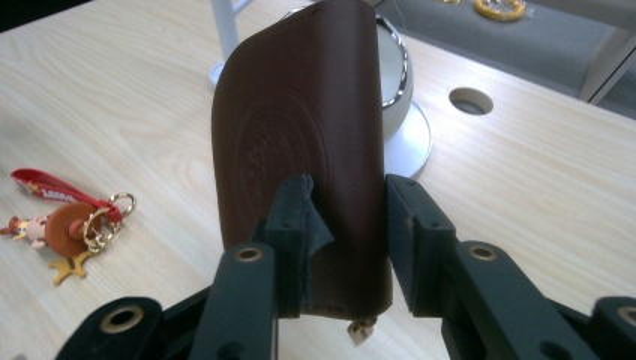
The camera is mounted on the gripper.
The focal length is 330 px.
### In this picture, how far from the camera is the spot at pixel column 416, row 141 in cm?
31.6 cm

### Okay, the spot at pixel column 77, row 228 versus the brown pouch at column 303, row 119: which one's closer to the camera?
the brown pouch at column 303, row 119

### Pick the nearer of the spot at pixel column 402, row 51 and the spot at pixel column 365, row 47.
the spot at pixel column 365, row 47

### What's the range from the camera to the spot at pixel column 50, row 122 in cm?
33.0 cm

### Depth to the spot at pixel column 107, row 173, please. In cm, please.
29.3 cm

